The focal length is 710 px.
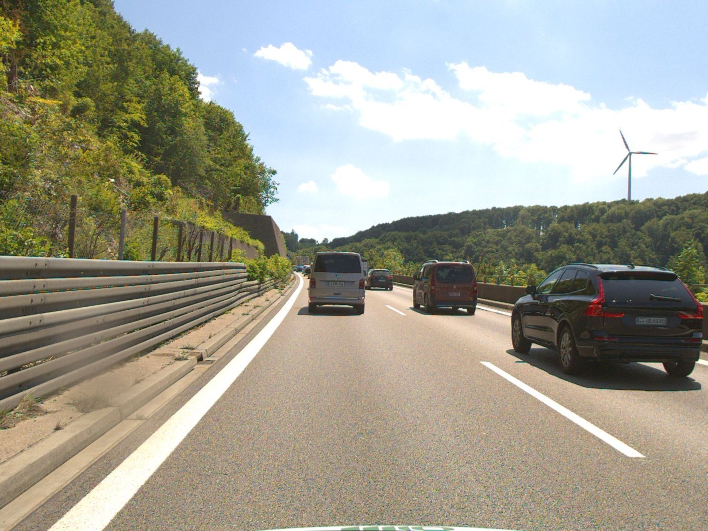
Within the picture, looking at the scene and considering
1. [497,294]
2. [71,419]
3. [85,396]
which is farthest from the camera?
[497,294]

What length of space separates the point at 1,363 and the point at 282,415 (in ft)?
8.66

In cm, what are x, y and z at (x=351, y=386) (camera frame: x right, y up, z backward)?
(-3, -148, -918)

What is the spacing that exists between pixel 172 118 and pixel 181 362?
185 feet

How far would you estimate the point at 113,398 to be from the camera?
23.5 ft

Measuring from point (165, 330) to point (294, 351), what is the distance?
89.2 inches

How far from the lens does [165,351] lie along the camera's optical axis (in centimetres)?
1150

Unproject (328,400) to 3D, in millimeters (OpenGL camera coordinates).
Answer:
(-280, -1446, -8037)

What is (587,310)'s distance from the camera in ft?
32.1

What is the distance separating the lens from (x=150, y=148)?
5956 centimetres

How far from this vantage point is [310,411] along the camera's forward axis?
7614 millimetres

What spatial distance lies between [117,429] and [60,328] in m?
1.25

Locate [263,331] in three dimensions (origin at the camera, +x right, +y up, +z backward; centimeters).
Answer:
(-209, -145, -1660)

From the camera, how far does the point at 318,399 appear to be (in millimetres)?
8251

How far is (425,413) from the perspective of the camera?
24.8 feet

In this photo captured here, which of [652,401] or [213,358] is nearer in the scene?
[652,401]

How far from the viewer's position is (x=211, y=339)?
44.2 feet

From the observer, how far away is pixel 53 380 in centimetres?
723

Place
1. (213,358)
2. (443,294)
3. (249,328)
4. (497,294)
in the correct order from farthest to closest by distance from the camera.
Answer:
1. (497,294)
2. (443,294)
3. (249,328)
4. (213,358)

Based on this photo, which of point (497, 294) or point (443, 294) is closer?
point (443, 294)

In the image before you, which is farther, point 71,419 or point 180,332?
point 180,332

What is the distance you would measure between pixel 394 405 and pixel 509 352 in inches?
235

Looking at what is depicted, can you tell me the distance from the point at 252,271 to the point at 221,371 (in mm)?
20514
